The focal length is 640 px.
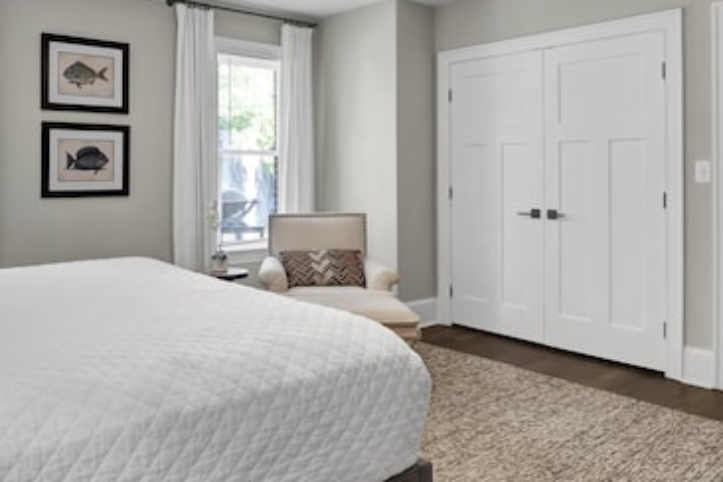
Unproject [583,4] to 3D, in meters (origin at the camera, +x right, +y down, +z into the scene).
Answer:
(1.44, -1.56, 4.28)

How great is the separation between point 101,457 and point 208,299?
1030mm

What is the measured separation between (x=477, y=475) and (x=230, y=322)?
4.33 ft

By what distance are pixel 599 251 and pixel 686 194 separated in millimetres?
645

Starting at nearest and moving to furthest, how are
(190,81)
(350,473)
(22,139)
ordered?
(350,473), (22,139), (190,81)

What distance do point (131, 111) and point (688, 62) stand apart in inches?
140

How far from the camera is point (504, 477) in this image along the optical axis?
8.96ft

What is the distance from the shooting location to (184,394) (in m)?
1.52

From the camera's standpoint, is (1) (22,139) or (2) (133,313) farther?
(1) (22,139)

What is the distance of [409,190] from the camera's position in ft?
16.5

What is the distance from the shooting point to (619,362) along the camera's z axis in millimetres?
4399

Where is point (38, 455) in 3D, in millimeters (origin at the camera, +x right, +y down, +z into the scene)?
(-664, 438, 1287)

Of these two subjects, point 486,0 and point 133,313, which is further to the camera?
point 486,0

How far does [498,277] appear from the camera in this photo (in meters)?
4.97

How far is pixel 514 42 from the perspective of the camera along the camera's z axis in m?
4.63

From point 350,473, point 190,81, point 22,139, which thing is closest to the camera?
point 350,473

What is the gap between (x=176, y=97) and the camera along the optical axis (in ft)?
14.7

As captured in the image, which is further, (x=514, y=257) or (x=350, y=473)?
(x=514, y=257)

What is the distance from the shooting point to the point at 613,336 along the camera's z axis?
4.41 meters

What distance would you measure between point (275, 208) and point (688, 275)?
293 cm

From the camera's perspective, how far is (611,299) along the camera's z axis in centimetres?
439

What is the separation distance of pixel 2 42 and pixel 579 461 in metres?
3.87

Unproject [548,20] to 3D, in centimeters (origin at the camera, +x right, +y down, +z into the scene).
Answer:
(127, -153, 445)
